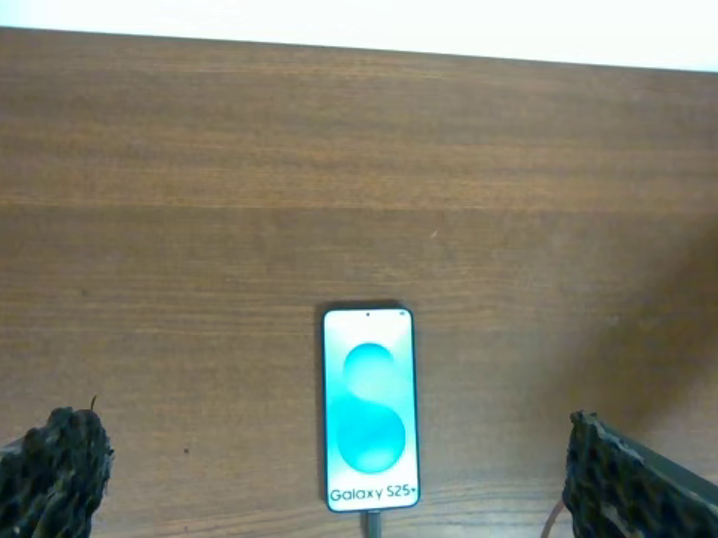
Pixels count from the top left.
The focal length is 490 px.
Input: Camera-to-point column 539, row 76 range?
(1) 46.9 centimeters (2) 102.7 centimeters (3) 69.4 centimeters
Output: 1
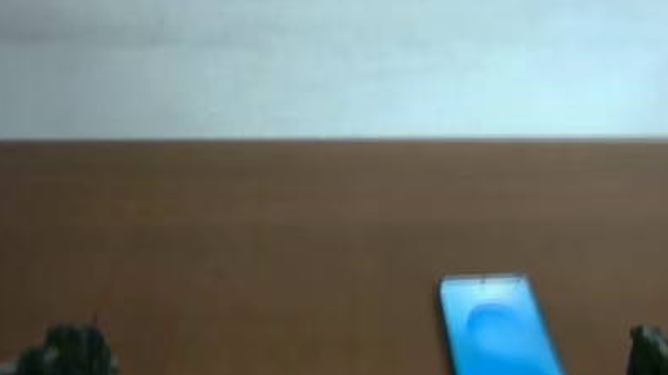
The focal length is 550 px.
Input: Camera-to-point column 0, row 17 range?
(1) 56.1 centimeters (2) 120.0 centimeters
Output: 1
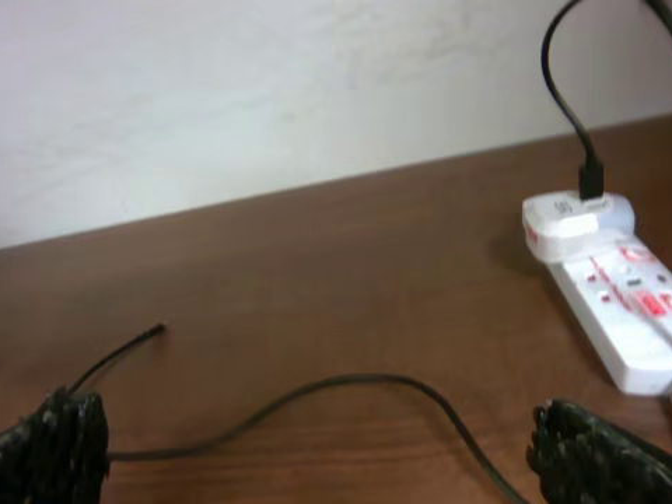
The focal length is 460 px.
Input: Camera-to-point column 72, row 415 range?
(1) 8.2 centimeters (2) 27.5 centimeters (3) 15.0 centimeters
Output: 1
